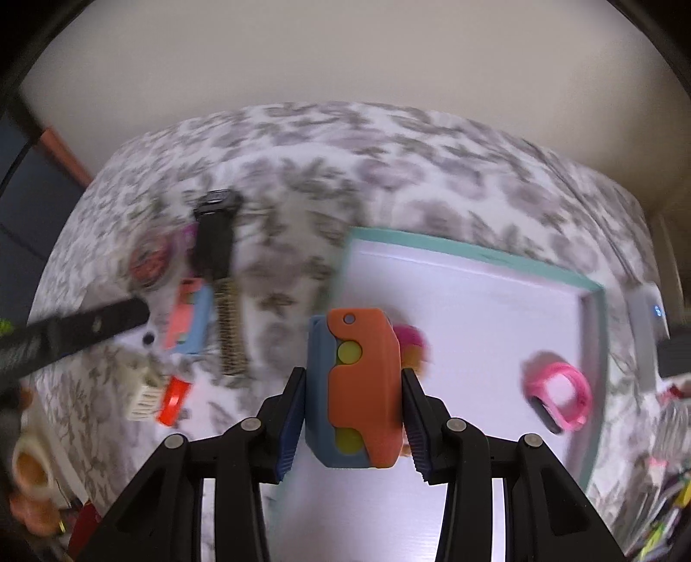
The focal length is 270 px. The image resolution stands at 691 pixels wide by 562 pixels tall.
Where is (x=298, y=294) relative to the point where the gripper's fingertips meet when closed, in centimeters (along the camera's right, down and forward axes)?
(-4.4, -4.5, 9.0)

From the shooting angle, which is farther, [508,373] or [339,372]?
[508,373]

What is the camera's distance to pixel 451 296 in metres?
0.199

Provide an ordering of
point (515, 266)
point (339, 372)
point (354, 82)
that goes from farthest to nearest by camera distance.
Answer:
point (354, 82) > point (515, 266) > point (339, 372)

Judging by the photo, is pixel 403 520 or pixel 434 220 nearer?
pixel 403 520

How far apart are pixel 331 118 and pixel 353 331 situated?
1.080ft

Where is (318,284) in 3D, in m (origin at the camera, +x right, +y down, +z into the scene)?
(-0.026, -0.017, 0.220)

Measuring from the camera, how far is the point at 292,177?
26.6 cm

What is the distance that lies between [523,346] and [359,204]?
194 mm

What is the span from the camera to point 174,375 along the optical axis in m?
0.209

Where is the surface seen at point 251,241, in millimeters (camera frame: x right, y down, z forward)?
(-97, -63, 245)

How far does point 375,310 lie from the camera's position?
0.393 feet

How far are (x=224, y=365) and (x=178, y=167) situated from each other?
0.353 metres

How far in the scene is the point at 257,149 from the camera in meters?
0.300

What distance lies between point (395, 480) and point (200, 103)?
68.5 cm

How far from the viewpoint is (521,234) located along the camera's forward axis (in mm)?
211

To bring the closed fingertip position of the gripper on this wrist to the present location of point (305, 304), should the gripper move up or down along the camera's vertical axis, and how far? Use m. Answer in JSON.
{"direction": "up", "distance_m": 0.037}

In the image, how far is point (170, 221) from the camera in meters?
0.280

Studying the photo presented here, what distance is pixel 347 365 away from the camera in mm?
109

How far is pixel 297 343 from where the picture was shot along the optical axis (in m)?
0.205

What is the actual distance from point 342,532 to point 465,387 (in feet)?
0.482

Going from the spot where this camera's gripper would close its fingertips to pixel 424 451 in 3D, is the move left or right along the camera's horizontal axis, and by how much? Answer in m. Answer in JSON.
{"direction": "right", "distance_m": 0.022}

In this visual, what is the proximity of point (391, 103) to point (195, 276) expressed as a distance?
1.139ft

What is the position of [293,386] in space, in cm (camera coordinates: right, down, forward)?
(-2.3, 3.3, 10.4)

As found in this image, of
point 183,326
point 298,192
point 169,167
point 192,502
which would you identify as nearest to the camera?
point 192,502

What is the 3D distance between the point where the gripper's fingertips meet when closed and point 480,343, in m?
0.112

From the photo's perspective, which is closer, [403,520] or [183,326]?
[403,520]
